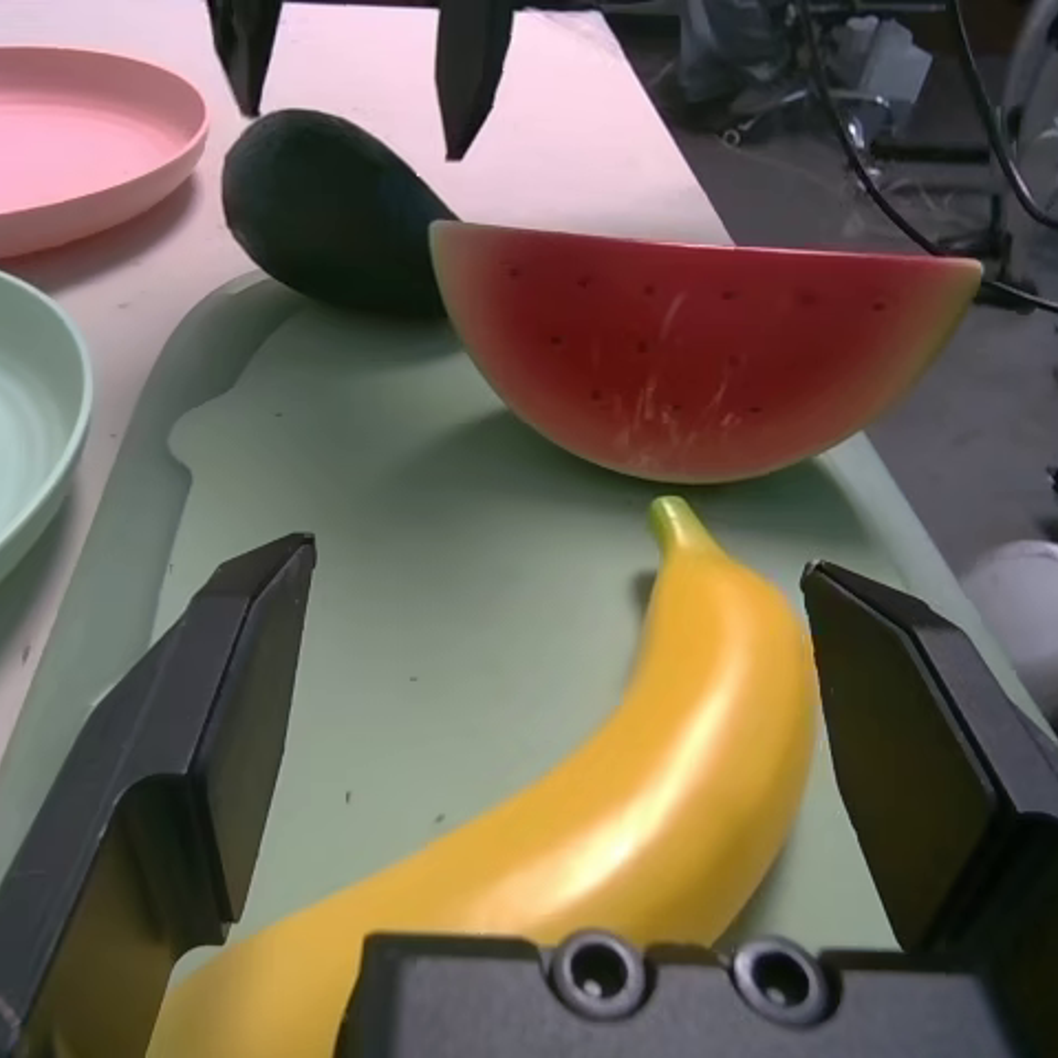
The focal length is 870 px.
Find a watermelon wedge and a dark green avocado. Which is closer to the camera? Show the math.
Watermelon wedge: at (671, 362), depth ≈ 22.0 cm
Dark green avocado: at (327, 208), depth ≈ 27.4 cm
Depths: 22.0 < 27.4
Answer: watermelon wedge
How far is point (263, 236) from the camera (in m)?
0.283
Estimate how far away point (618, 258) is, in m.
0.209
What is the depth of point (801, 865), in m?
0.169
